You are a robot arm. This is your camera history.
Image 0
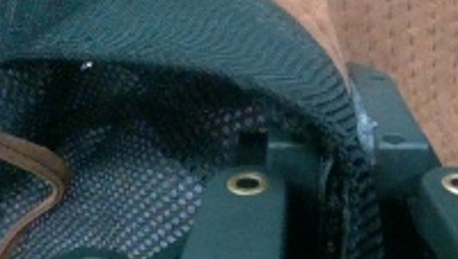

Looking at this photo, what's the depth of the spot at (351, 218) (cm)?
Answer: roughly 7.2 cm
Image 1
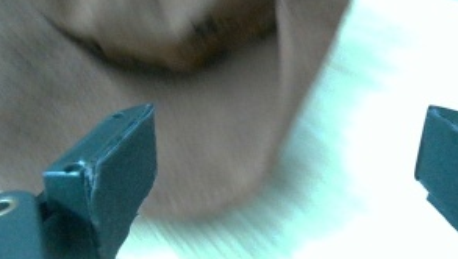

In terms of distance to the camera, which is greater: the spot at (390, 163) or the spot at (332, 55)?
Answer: the spot at (332, 55)
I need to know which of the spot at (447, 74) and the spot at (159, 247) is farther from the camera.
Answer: the spot at (447, 74)
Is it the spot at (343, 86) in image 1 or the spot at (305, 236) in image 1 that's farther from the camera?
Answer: the spot at (343, 86) in image 1
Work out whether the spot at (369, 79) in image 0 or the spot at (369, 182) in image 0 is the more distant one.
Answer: the spot at (369, 79) in image 0
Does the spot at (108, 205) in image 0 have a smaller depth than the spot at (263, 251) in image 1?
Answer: yes
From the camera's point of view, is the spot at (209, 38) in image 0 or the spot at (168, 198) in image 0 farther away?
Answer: the spot at (168, 198) in image 0
